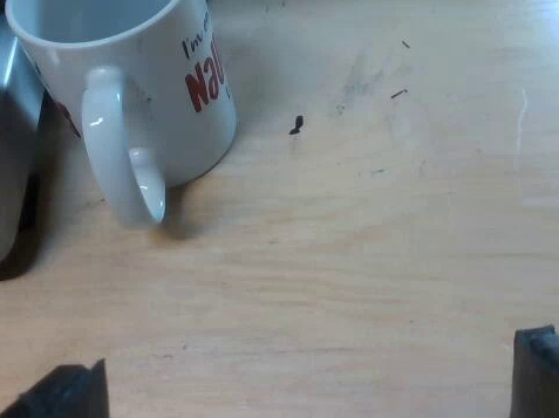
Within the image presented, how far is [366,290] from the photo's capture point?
0.310 m

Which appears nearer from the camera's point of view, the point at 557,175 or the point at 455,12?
the point at 557,175

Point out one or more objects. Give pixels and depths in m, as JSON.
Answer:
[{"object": "white mug", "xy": [125, 61], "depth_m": 0.290}]

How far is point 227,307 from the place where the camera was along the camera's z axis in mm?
314

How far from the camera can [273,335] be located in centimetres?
30.3

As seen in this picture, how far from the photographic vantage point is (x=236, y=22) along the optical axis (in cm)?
42.7

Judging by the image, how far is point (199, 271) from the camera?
1.075 ft

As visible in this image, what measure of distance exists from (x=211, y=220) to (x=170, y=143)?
0.041m

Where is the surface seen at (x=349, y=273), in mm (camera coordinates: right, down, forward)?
(31, 29, 316)

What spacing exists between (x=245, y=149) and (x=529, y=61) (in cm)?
15.5

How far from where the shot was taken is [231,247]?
33.3 cm

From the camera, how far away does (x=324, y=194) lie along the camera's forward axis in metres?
0.344

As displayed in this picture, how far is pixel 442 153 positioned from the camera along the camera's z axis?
1.144 ft

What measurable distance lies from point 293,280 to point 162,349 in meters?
0.064

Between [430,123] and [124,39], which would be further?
[430,123]

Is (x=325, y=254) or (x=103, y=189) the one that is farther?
(x=325, y=254)

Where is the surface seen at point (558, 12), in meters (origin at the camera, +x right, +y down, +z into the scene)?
(0.152, -0.107, 0.396)
